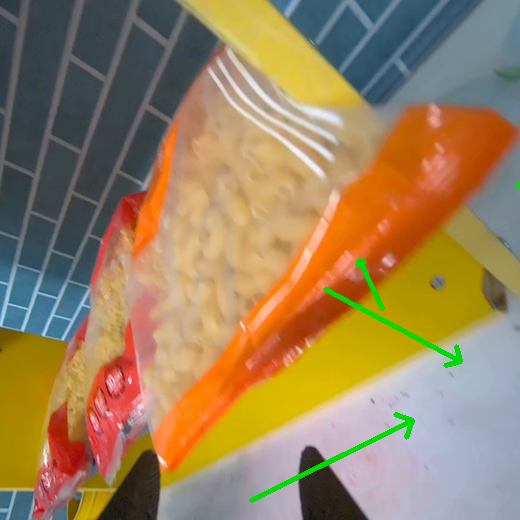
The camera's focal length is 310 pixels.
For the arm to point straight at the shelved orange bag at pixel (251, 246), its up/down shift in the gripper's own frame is 45 mm up.
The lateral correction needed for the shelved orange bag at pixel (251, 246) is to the right.
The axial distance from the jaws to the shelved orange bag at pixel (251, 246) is 55 mm.
